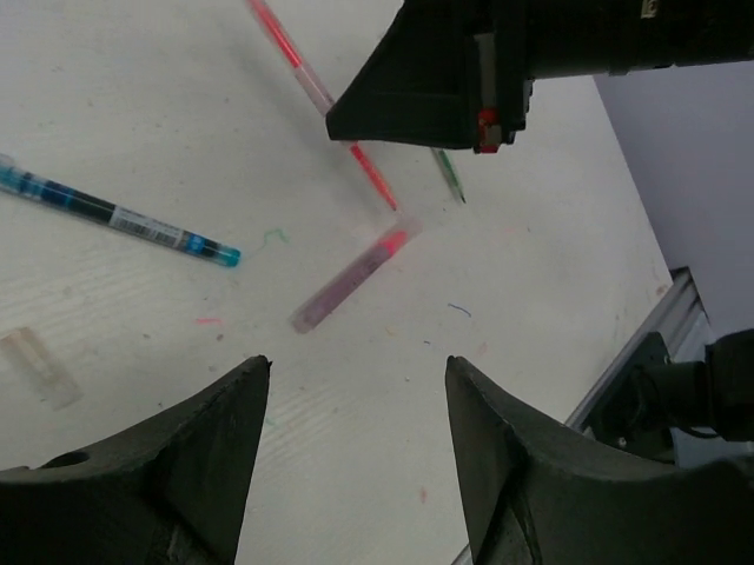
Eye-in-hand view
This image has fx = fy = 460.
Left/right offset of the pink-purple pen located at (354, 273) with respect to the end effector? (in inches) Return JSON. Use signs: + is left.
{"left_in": 0.4}
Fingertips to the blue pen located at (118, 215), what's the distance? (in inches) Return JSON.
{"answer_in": 5.2}
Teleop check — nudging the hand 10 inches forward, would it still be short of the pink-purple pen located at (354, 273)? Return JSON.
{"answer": false}
